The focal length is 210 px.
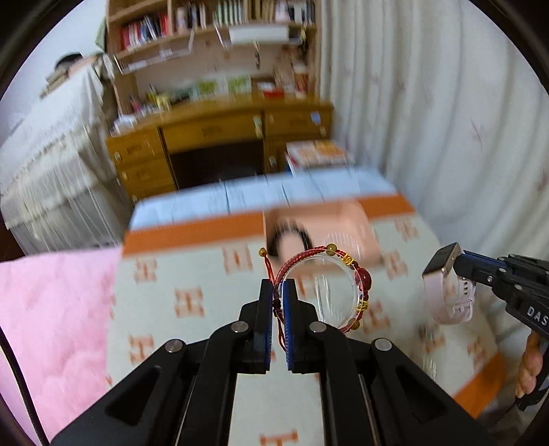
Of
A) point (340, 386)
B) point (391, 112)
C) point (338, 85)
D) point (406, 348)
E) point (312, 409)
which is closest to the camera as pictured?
point (340, 386)

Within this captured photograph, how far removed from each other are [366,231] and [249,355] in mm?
317

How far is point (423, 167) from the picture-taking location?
48.5 cm

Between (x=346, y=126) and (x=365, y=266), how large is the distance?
82.9cm

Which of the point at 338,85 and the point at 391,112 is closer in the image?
the point at 391,112

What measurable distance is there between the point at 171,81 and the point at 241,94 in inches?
20.40

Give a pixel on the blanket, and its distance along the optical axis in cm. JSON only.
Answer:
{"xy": [192, 298], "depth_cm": 29.9}

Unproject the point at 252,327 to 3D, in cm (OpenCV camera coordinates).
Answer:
(-0.9, 4.1, 8.4)

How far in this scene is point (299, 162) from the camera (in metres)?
0.775

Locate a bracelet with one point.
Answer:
(322, 288)

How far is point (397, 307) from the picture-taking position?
0.275 metres

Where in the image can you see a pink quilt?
(51, 308)

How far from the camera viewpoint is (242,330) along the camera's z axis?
0.258ft

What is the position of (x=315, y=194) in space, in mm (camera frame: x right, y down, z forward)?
(95, -86, 467)

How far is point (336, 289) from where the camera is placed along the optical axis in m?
0.307

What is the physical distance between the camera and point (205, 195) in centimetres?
47.6

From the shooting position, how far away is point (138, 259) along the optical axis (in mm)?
348

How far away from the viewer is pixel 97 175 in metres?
0.823

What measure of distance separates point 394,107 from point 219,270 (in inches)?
28.67
